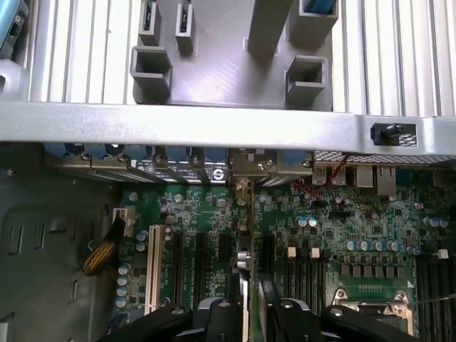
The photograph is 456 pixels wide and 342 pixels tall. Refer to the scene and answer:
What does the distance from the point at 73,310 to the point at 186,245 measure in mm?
100

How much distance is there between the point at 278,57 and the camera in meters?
0.301

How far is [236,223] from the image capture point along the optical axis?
260mm

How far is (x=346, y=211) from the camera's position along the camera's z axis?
265mm

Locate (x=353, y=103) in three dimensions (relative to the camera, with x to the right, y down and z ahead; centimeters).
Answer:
(13.7, -7.7, 30.4)

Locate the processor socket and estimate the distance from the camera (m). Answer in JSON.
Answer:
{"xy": [366, 299], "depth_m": 0.255}

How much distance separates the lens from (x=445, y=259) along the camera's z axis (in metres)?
0.251

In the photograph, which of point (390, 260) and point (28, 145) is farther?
point (390, 260)

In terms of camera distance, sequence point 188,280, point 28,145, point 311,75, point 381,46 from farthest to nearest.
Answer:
point 381,46, point 311,75, point 188,280, point 28,145

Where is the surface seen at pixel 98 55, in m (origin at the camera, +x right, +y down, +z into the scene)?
(-0.139, -0.129, 0.300)

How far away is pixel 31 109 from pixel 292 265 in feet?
0.747

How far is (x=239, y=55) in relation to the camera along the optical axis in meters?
0.299

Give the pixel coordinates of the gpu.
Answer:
(244, 285)

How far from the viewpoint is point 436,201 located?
269mm

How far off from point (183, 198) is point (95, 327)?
12.7 cm

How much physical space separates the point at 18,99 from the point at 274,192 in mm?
204

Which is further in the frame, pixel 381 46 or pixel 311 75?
pixel 381 46

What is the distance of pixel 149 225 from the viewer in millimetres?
260

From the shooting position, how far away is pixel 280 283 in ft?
0.838
